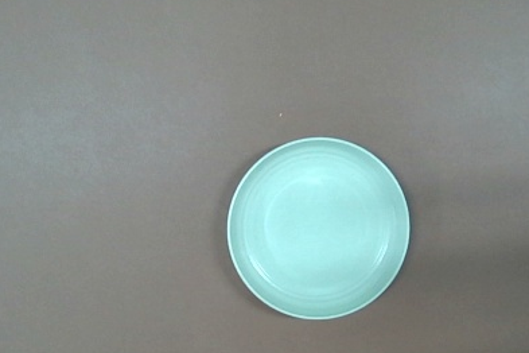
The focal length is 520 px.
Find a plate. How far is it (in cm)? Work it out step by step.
Pixel: (318, 218)
Edges: (228, 228), (408, 228)
Size in pixels = 408 - 228 = 180 px
Real size: about 18.0 cm
Distance = focal length * real size / size in pixels = 520 * 18.0 / 180 = 52.0 cm
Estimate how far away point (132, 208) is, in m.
0.533
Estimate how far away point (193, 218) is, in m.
0.536
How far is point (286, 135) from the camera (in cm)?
52.2
